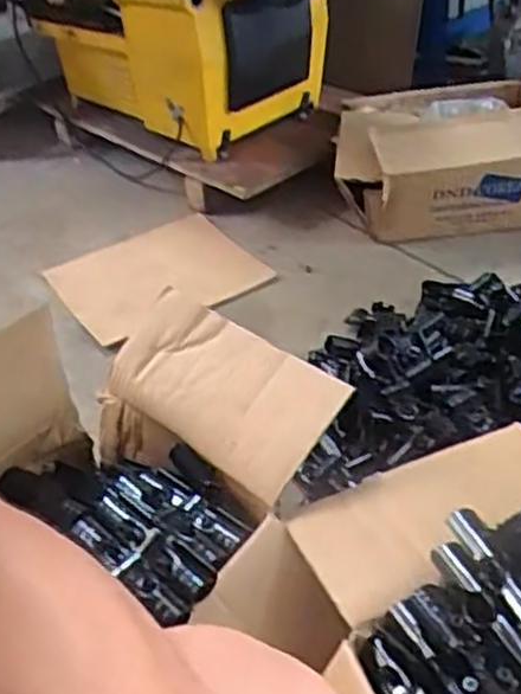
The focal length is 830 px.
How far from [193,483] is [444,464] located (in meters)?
0.239

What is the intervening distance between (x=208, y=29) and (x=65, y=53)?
1.577ft

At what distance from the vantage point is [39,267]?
4.550 ft

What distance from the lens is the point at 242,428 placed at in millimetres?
796

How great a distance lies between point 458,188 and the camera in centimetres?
126.5

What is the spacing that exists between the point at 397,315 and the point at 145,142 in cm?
70.6

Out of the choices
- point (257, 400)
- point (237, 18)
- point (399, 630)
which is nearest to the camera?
point (399, 630)

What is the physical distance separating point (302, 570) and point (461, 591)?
5.52 inches

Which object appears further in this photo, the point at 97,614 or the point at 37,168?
the point at 37,168

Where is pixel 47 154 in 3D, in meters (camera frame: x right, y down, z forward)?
(-0.475, -0.430, 1.821)

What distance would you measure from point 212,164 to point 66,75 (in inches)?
18.68

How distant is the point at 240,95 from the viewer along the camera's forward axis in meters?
1.520

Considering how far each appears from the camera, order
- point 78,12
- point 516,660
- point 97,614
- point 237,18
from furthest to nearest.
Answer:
point 78,12, point 237,18, point 516,660, point 97,614

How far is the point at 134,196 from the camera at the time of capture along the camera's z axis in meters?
1.636

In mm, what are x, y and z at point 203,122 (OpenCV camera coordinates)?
(-100, -392, 1431)

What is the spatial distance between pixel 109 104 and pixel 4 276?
0.506m

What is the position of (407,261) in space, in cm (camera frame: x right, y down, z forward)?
(23.0, -13.5, 130.7)

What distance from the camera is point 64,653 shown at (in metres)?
0.260

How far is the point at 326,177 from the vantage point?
4.748ft

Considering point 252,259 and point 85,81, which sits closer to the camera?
point 252,259

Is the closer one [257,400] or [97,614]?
[97,614]

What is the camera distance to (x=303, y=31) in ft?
4.738

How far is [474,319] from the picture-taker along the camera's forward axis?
1051mm
